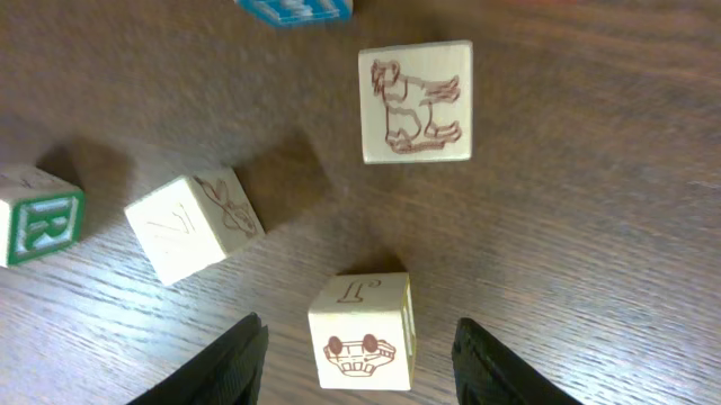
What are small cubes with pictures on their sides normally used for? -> They are normally used as toys for children to stack, play with and learn from.
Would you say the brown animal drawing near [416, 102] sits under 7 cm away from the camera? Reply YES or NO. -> NO.
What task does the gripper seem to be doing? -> It seems to be reaching for the block with a car picture on it.
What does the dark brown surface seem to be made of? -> It seems to be made of wood.
